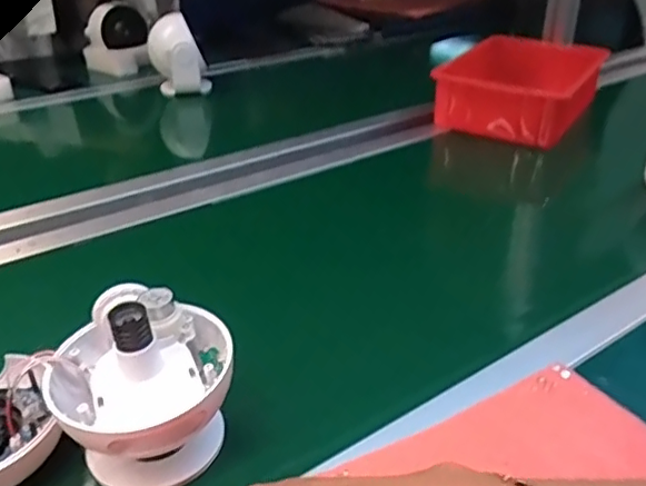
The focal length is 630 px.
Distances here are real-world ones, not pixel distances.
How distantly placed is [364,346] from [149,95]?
697mm

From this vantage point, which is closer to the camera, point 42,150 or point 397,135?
point 397,135

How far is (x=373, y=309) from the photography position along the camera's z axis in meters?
1.212

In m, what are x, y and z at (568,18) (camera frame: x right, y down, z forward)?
(0.529, -0.484, 1.355)

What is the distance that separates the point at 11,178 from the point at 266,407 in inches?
32.30

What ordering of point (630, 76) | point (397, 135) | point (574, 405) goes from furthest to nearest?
point (630, 76) → point (397, 135) → point (574, 405)

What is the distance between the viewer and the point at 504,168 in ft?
3.251

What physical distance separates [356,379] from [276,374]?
6.78 inches

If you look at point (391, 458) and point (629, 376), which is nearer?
point (391, 458)

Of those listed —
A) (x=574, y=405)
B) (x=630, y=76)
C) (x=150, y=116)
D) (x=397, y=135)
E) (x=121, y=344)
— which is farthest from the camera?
(x=150, y=116)

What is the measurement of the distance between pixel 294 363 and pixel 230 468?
227 millimetres

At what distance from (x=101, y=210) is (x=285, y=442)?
623mm

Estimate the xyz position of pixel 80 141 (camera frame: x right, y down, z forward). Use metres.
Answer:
(-0.553, -0.231, 1.441)

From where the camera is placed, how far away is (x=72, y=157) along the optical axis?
1.467 m

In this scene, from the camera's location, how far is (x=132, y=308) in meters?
0.397

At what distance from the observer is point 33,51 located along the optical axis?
4.872ft

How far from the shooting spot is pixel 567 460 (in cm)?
42.1

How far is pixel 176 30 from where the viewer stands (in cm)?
113.7

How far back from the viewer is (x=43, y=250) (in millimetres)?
682

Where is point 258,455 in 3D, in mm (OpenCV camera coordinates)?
(-122, 403, 1194)

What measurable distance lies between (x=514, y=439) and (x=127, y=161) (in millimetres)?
1270

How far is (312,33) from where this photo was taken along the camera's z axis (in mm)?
1643
